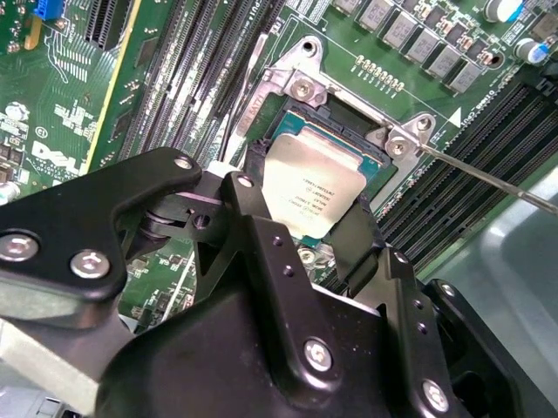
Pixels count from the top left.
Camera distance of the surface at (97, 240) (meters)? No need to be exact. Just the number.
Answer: 0.07
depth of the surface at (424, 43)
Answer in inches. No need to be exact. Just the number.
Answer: 5
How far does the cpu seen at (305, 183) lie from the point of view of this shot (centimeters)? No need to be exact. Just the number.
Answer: 14
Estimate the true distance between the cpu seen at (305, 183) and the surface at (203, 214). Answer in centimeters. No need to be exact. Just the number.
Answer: 5
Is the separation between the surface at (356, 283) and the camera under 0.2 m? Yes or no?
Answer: yes
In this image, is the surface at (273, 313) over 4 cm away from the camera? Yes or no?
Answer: yes
